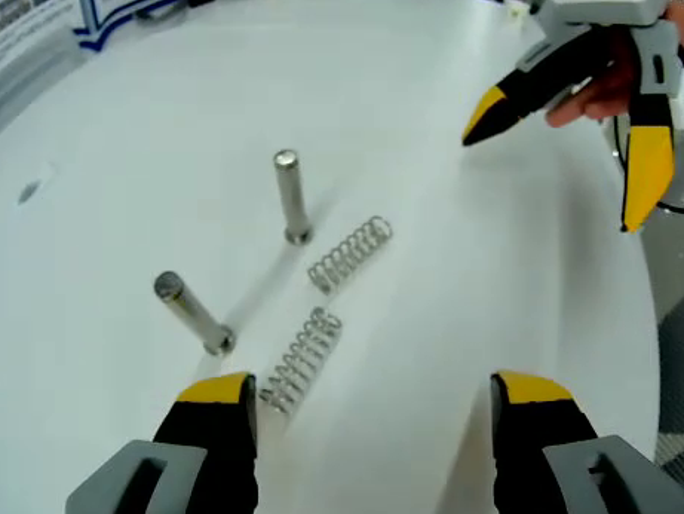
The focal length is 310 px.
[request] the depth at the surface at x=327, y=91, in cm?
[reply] I'd say 28.9 cm.
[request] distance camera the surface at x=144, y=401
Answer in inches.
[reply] That's 4.9 in.
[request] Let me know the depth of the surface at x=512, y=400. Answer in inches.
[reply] 3.3 in, roughly.
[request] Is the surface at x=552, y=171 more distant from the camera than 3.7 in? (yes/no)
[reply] Yes
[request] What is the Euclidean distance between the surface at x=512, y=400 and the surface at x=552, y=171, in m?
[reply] It comes to 0.220 m.
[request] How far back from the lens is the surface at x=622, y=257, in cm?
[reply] Close to 16.6 cm.
